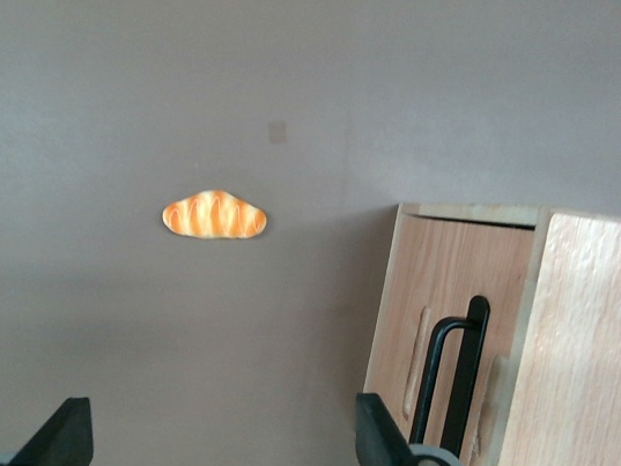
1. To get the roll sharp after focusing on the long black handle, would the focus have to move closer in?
no
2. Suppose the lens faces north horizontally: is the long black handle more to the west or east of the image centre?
east
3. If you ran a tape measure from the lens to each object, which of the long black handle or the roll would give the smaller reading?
the long black handle
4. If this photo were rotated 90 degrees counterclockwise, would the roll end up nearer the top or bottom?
bottom
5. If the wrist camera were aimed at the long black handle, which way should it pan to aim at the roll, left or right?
left
